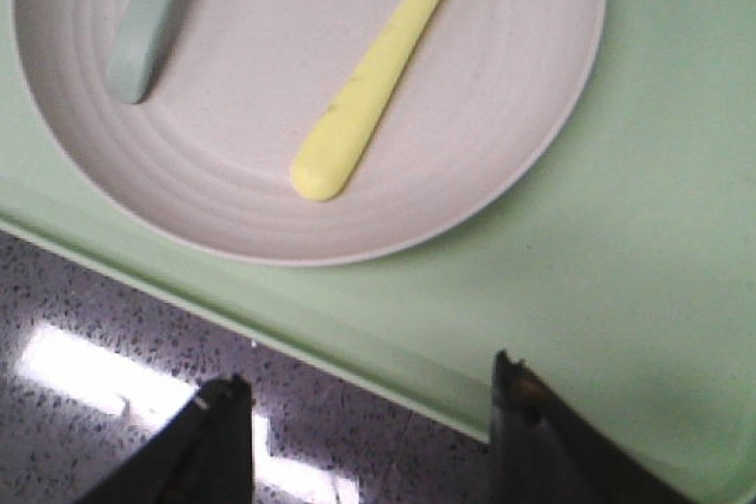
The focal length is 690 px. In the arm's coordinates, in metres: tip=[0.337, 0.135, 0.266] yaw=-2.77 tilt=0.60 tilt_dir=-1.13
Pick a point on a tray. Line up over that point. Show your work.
Tray: at (638, 269)
Spot straight below the gripper: (390, 412)
Gap right in the picture ≈ 0.097 m
Gap up in the picture ≈ 0.052 m
Picture right, in the arm's axes = (cos(yaw), sin(yaw)) = (cos(-2.77), sin(-2.77)) = (-0.932, -0.363)
Picture up, in the arm's axes = (-sin(yaw), cos(yaw)) = (0.363, -0.932)
Move = gap right × picture right + gap up × picture up = 0.097 × (-0.932, -0.363) + 0.052 × (0.363, -0.932) = (-0.072, -0.084) m
New position = tip + move = (0.337, 0.135) + (-0.072, -0.084) = (0.265, 0.051) m
Distance to move = √((-0.072)² + (-0.084)²) = 0.111 m
Lined up before moving (within 0.02 m)? 0.111 ≥ 0.02, so no
